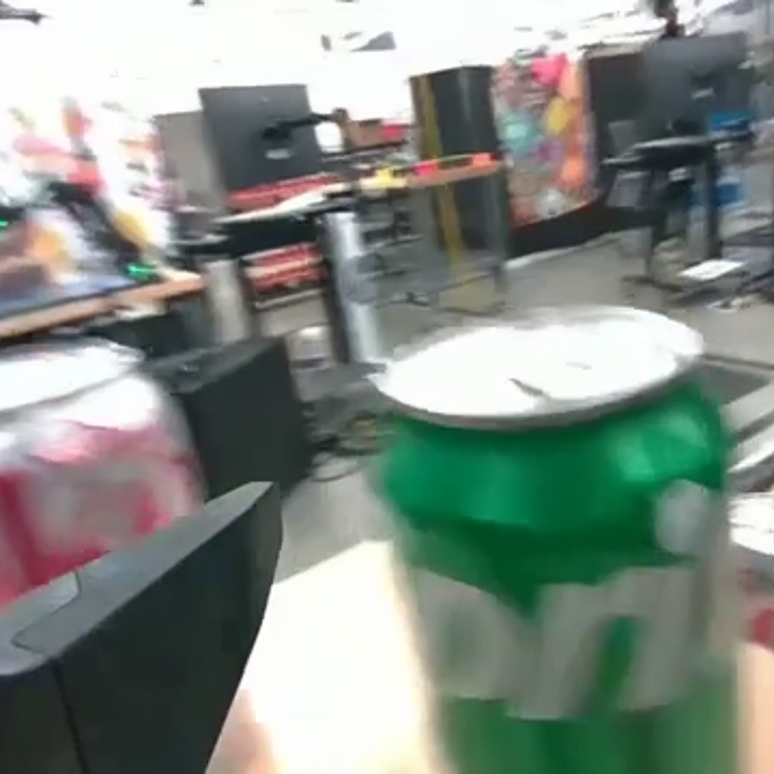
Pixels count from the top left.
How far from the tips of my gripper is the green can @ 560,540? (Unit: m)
0.009m.
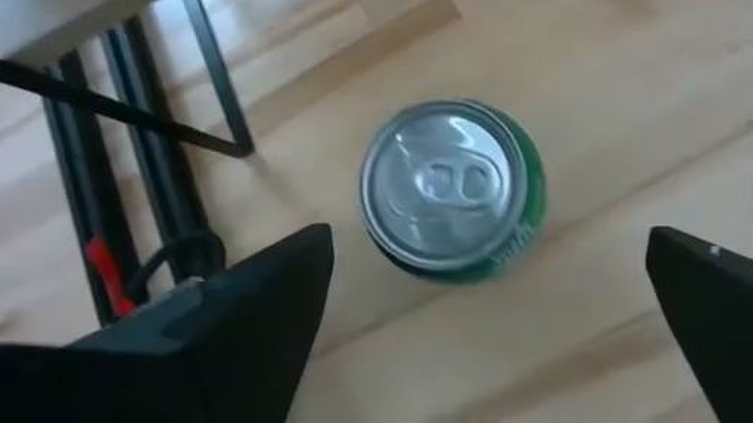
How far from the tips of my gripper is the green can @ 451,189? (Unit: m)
0.041m.
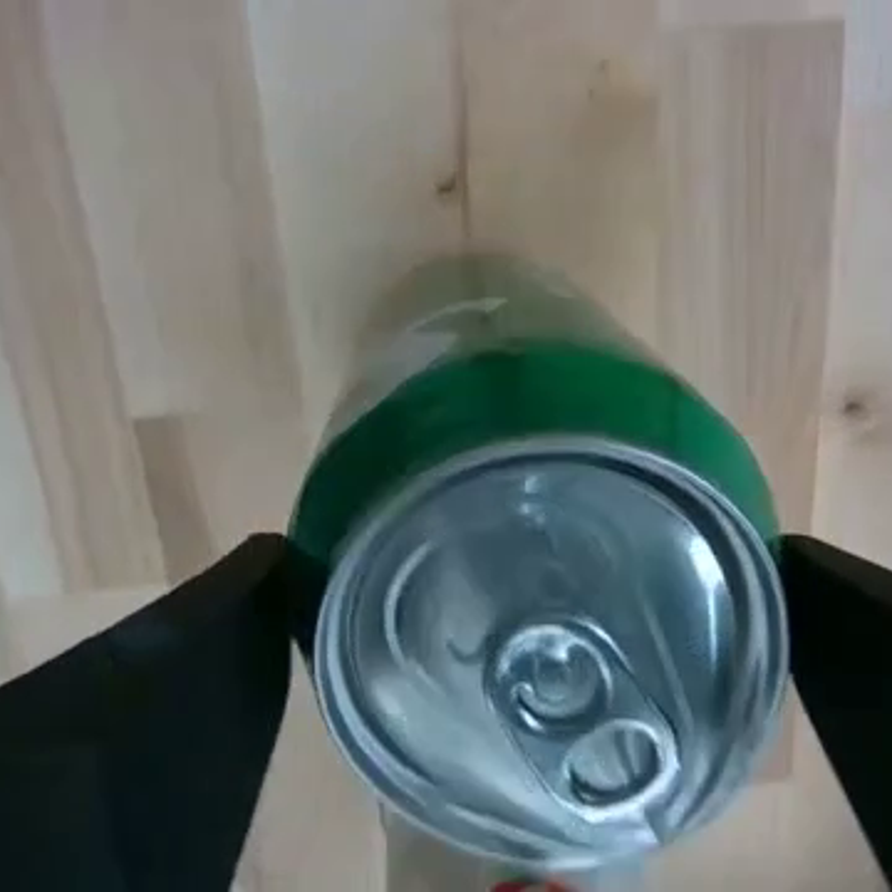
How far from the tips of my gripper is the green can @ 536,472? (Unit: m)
0.028m.
